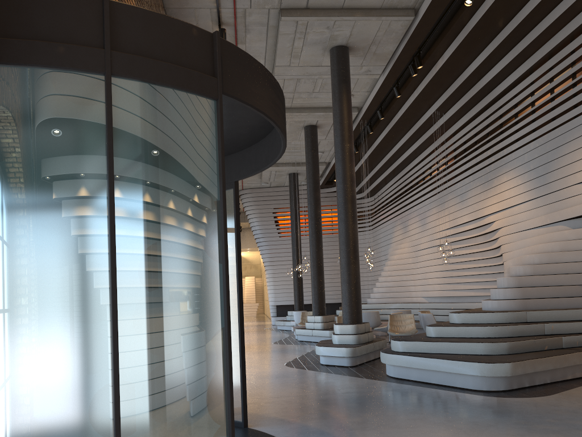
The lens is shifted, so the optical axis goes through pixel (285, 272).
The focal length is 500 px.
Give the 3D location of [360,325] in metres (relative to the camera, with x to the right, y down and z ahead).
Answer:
(1.39, 0.97, 9.21)

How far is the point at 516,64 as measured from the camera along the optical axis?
9.35 meters

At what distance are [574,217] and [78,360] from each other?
8.07 meters

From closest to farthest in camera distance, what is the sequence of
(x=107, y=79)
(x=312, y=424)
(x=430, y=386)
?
(x=107, y=79) → (x=312, y=424) → (x=430, y=386)

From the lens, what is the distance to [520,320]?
7.42 m

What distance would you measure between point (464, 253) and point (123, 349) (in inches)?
463

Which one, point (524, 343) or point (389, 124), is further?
point (389, 124)

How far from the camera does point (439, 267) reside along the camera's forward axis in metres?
14.1

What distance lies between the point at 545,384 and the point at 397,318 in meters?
5.10

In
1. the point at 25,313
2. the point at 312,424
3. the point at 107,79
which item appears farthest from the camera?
the point at 312,424

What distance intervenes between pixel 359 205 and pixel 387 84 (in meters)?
10.9

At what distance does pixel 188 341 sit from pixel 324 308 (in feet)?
37.1

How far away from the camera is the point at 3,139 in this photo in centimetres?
228

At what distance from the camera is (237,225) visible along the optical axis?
198 inches

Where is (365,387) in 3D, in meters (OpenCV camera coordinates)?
(1.08, 1.55, 6.76)

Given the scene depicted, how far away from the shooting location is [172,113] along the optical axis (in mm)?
2607

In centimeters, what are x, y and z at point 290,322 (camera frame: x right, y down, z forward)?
(18, 183, 1853)

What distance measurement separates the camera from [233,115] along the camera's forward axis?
13.0ft

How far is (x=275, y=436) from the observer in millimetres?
4598

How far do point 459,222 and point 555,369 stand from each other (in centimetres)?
649

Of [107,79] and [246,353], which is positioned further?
[246,353]

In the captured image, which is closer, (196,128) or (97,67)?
(97,67)

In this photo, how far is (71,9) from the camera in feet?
7.87
